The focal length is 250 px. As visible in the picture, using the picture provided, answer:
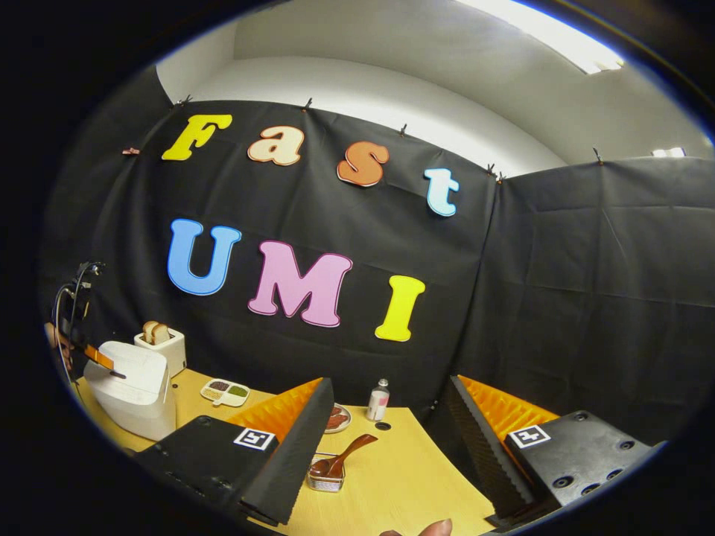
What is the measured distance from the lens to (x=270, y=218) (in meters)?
0.869

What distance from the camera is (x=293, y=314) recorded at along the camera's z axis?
2.838 ft

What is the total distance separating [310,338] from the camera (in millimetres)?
871

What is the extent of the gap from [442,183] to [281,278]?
869mm

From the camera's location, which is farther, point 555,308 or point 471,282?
point 471,282

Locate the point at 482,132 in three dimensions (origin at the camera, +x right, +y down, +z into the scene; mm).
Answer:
(857, -1142, 1293)

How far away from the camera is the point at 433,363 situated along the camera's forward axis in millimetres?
958

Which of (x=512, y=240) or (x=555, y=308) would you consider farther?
(x=512, y=240)

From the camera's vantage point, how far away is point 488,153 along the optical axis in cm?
124.2

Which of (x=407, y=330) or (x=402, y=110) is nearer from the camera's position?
(x=407, y=330)

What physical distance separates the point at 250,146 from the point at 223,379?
3.692ft

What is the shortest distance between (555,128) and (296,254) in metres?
2.524

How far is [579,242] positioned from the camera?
0.612 m

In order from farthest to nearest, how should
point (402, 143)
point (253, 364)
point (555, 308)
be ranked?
1. point (402, 143)
2. point (253, 364)
3. point (555, 308)

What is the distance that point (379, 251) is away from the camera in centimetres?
94.3

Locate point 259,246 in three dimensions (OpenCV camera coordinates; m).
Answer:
(-0.375, -0.092, 0.854)

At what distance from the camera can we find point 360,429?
0.589 metres

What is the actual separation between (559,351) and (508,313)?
0.997ft

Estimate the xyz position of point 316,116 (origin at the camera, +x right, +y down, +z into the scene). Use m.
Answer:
(-0.229, -0.821, 0.920)

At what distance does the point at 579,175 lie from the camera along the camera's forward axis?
25.38 inches

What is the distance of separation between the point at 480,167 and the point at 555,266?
0.778 meters

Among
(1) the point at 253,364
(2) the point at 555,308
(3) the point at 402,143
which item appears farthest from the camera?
(3) the point at 402,143

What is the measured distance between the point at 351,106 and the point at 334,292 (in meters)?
1.179
